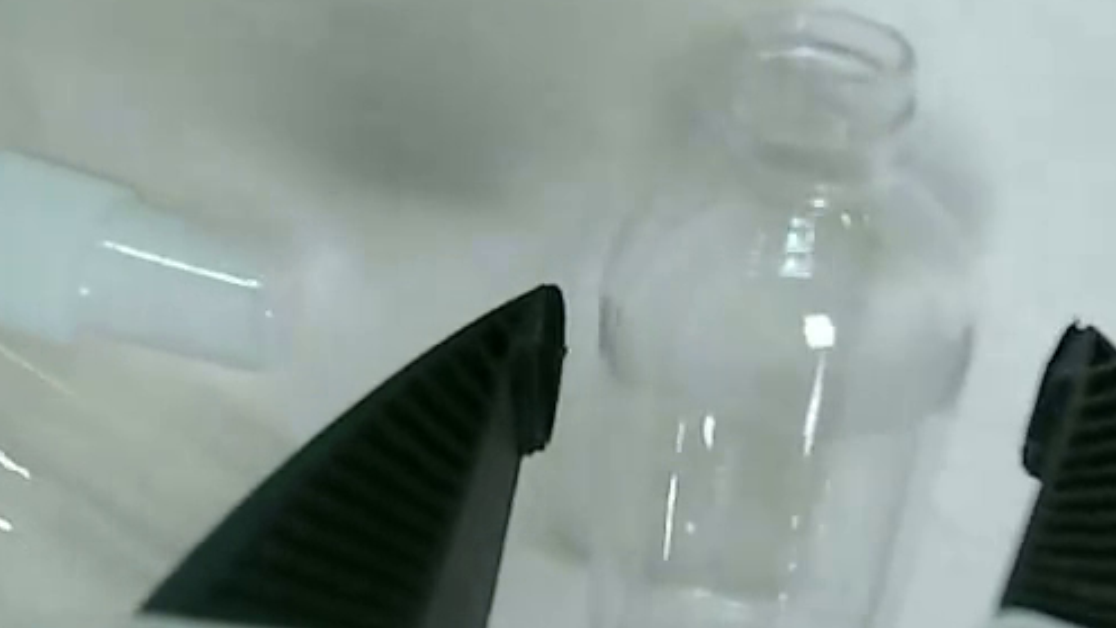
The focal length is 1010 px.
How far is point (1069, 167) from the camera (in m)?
0.129
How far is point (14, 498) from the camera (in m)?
0.179
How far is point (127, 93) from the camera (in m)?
0.138
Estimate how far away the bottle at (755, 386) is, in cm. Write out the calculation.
Actual size ~ 5.0 cm
Endpoints: (607, 377), (955, 400)
Size in pixels = sqrt((955 - 607)**2 + (400 - 377)**2) = 349 px
Distance from the camera = focal length * actual size / size in pixels = 1010 * 5.0 / 349 = 14.5 cm
